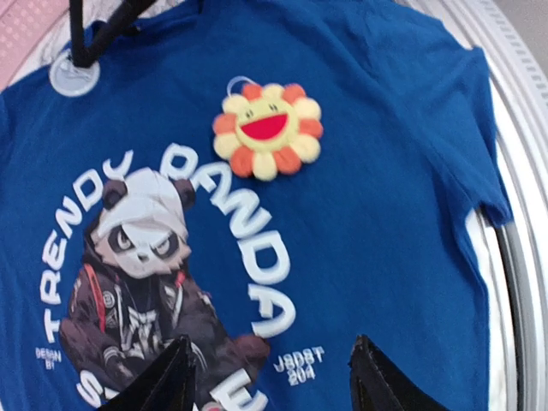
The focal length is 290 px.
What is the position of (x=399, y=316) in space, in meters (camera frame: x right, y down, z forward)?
(0.078, 0.070, 0.156)

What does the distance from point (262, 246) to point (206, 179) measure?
0.058 metres

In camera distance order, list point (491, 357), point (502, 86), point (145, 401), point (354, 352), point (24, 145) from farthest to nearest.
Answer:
point (24, 145) → point (502, 86) → point (491, 357) → point (354, 352) → point (145, 401)

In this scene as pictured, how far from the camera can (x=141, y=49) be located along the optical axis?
0.230m

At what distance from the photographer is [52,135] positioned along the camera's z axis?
22.6 cm

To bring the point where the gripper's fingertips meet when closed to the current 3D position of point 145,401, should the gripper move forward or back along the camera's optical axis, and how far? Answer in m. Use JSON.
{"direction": "back", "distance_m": 0.038}

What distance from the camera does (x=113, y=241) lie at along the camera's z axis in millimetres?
194

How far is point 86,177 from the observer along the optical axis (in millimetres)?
209

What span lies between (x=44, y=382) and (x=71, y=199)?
0.576 ft

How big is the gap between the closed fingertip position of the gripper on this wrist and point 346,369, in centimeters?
9.0

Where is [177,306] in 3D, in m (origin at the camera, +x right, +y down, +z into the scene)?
(-0.062, 0.069, 0.177)

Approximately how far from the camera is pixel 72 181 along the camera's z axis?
210mm

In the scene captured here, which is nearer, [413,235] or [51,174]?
[413,235]

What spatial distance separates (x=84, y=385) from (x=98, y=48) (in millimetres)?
267

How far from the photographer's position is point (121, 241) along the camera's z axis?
19.3 centimetres

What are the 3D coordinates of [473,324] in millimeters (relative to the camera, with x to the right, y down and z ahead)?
(133, 81, 148)

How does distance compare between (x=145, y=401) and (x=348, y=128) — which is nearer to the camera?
(x=145, y=401)

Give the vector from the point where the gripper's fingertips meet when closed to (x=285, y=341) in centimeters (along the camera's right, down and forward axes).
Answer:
(0.8, 3.2, 6.9)

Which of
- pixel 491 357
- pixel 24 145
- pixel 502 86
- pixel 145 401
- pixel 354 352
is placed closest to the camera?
pixel 145 401

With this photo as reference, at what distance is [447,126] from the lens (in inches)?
6.88

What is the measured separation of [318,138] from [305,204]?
4.5 cm

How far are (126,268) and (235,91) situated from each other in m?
0.151

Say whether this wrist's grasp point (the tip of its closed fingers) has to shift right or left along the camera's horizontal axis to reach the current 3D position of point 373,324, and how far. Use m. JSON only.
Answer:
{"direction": "right", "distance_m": 0.061}

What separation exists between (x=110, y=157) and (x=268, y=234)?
0.466 ft

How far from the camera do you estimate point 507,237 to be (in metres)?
0.170

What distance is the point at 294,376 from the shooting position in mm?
155

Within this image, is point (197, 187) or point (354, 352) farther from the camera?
point (197, 187)
